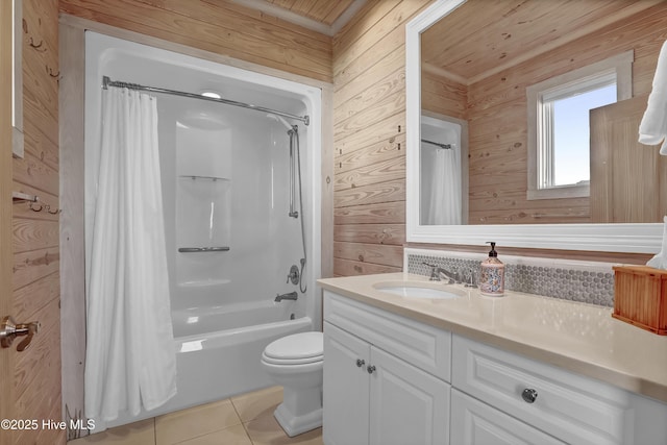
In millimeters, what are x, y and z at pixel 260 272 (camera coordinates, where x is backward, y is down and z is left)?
(-3051, 482, 707)

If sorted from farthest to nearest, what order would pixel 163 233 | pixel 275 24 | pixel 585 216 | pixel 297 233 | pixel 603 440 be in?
pixel 297 233
pixel 275 24
pixel 163 233
pixel 585 216
pixel 603 440

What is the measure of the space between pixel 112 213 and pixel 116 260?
0.25 m

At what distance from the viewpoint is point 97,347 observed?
5.36ft

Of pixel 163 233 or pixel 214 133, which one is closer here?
pixel 163 233

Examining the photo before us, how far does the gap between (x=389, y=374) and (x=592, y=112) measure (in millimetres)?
1108

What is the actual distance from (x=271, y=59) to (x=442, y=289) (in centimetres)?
187

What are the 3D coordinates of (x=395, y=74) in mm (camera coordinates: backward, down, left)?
(-1837, -858, -359)

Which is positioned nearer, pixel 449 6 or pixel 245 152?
pixel 449 6

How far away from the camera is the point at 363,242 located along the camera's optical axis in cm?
210

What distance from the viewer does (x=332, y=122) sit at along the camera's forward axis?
2432 mm

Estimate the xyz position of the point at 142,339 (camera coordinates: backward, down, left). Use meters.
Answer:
(-1.74, 0.64, 1.05)

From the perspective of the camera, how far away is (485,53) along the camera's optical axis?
4.55 ft

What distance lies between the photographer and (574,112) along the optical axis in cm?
108

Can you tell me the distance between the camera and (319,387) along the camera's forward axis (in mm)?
1805

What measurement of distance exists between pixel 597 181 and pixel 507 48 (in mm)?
658

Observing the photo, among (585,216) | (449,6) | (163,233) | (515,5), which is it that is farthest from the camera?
(163,233)

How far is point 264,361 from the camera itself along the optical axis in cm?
172

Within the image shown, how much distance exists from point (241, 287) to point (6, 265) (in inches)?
96.7

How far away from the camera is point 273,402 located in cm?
197

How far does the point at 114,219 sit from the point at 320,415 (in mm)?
1570

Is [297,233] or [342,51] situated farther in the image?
[297,233]

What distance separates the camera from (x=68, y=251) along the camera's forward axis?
160cm
